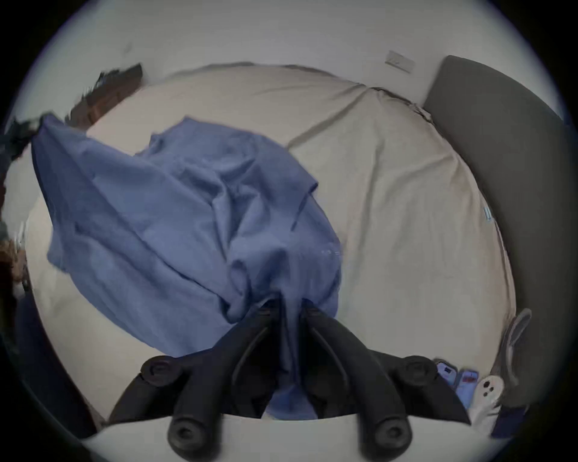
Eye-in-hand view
**Question:** Please tell me the depth of the spot at x=357, y=311 as seen from the camera.
1. 23.0cm
2. 14.9cm
**Answer:** 2. 14.9cm

**Question:** Would you say the spot at x=418, y=348 lies more than 30cm from where the camera is?
1. No
2. Yes
**Answer:** 1. No

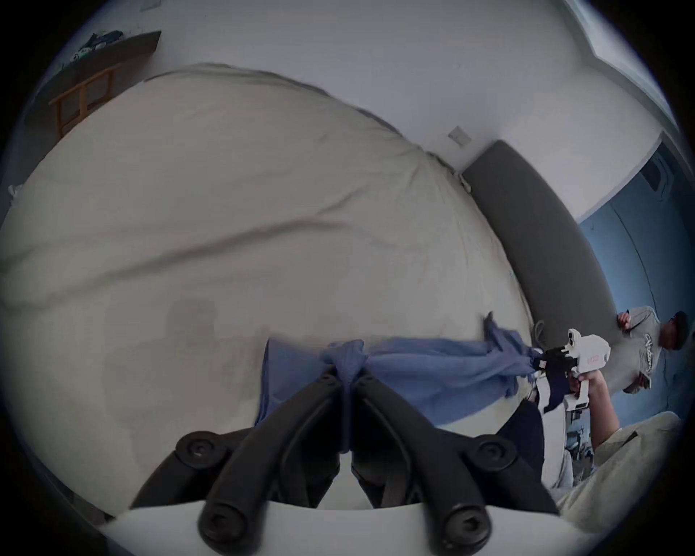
**Question:** Please tell me the depth of the spot at x=467, y=332 as seen from the camera.
1. 60.9cm
2. 40.1cm
**Answer:** 2. 40.1cm

**Question:** Would you say the spot at x=376, y=298 lies more than 61cm from where the camera is?
1. Yes
2. No
**Answer:** 2. No

